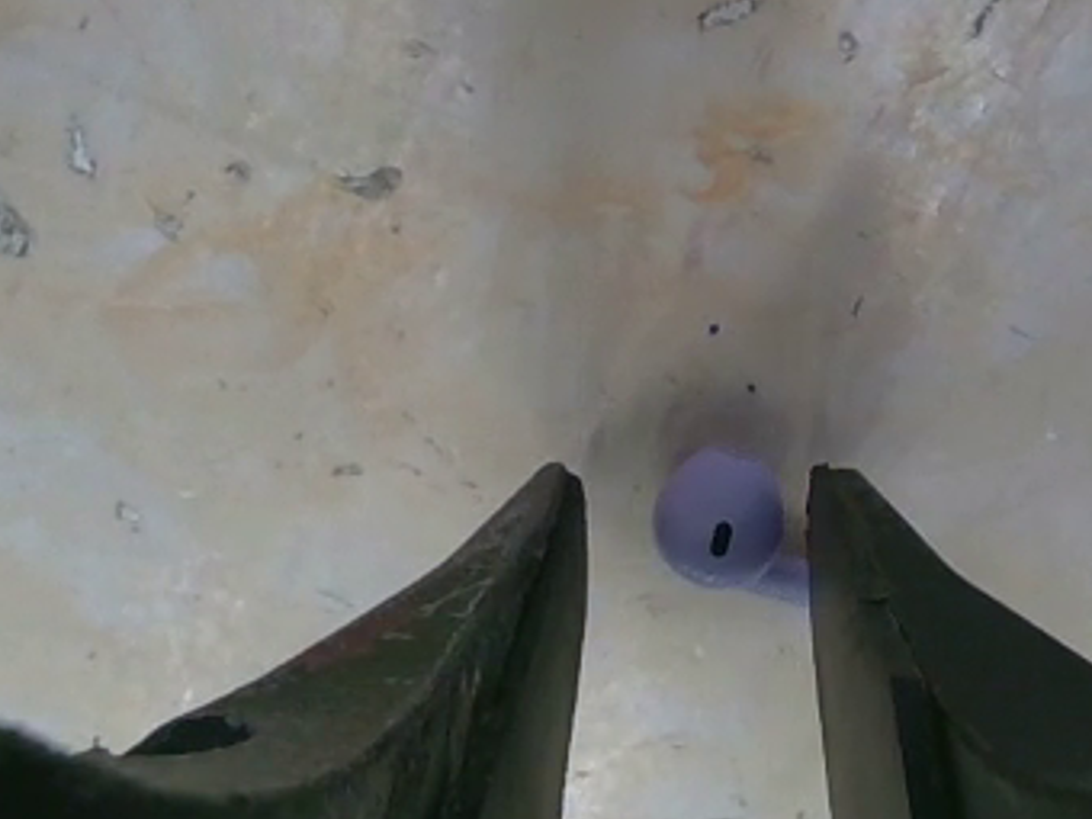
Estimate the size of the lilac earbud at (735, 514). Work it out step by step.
Actual span ≈ 1.6 cm
Opposite edges: (724, 586), (745, 456)
Span in the image = √((745 - 724)² + (586 - 456)²) = 132 px
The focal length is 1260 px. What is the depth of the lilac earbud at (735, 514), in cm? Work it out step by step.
Distance = focal length · actual span / span in the image = 1260 · 1.6 / 132 = 15.3 cm
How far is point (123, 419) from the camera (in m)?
0.149
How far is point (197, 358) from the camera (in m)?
0.146
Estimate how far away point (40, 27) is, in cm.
12.9
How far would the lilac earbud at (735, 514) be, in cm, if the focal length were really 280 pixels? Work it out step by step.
Distance = focal length · actual span / span in the image = 280 · 1.6 / 132 = 3.4 cm
